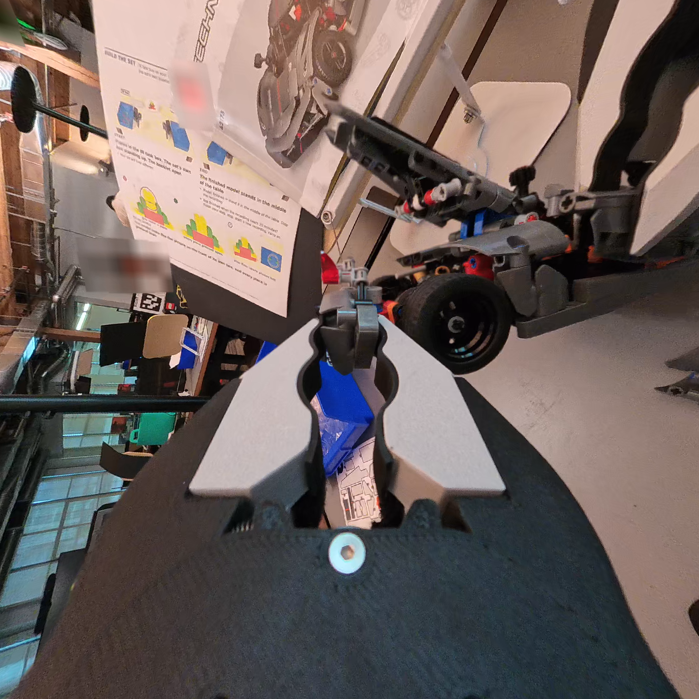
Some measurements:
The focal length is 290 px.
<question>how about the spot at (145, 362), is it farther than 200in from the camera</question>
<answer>No</answer>
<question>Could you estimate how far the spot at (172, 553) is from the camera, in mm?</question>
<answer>Approx. 52mm</answer>
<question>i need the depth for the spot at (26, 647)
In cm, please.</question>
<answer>Approx. 444.4cm</answer>
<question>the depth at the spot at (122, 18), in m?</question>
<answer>Approx. 0.304m</answer>
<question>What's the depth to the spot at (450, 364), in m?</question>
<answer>Approx. 0.138m</answer>
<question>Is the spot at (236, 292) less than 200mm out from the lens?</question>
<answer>No</answer>
